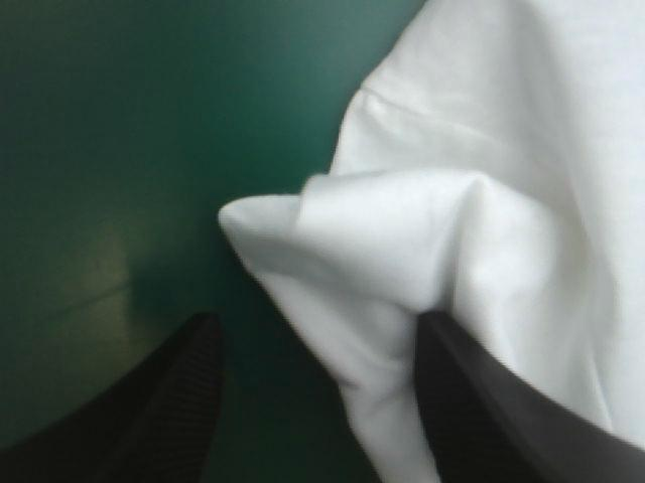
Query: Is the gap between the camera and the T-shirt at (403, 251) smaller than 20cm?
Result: yes
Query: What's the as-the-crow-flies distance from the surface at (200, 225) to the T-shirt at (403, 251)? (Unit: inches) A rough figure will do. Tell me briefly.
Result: The segment joining the surface at (200, 225) and the T-shirt at (403, 251) has a length of 2in.
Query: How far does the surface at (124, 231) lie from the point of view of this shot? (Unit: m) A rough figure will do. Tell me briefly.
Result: In camera coordinates, the surface at (124, 231) has a depth of 0.13m.
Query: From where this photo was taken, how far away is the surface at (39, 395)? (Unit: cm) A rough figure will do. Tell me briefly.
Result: Along the camera's viewing axis, the surface at (39, 395) is 13cm out.
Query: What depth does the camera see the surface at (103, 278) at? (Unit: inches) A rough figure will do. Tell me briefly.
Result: The distance between the lens and the surface at (103, 278) is 5in.
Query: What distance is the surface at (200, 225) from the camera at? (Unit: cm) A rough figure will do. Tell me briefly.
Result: From the lens, the surface at (200, 225) is about 13cm away.
